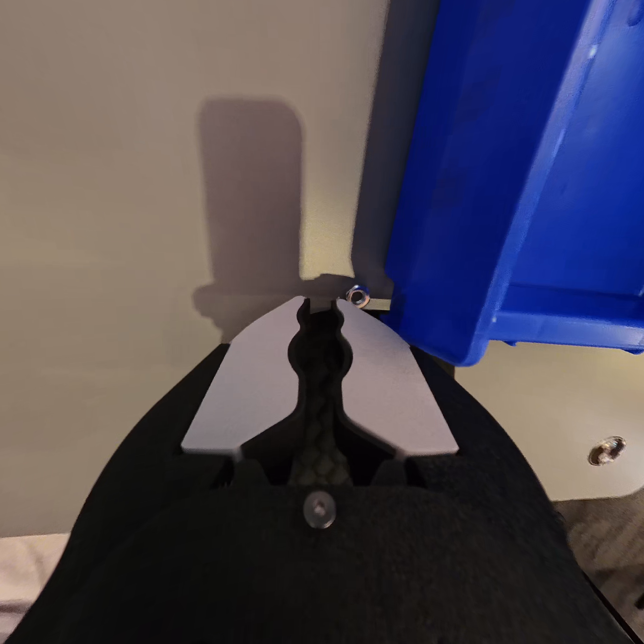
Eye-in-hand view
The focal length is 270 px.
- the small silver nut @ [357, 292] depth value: 163 millimeters
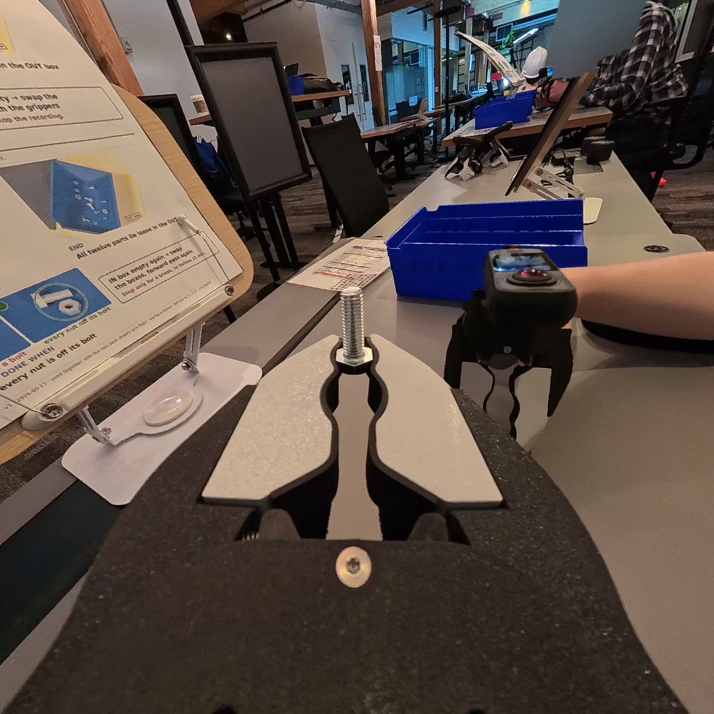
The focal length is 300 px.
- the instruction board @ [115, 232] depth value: 283 millimeters
